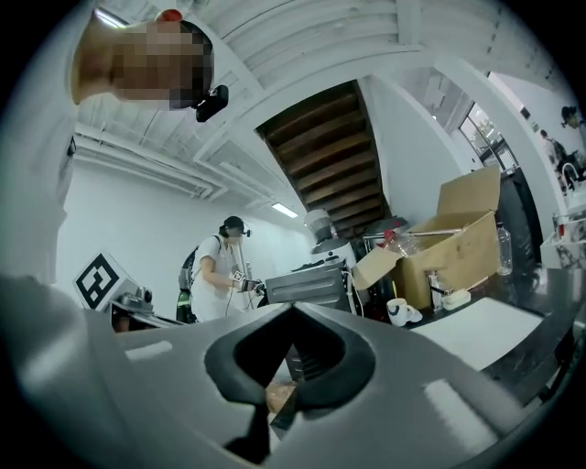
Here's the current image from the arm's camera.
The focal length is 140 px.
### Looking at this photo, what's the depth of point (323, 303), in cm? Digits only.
73.2

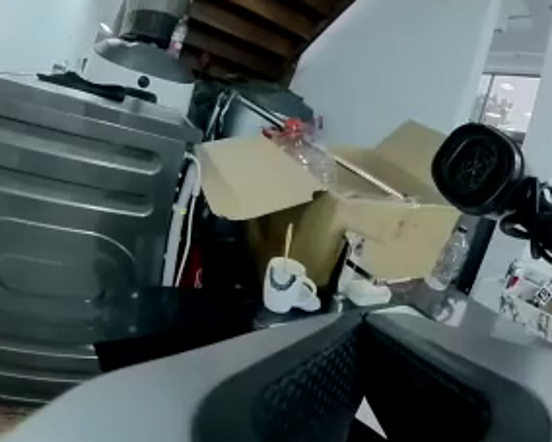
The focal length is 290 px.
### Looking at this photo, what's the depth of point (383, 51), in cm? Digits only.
147.2

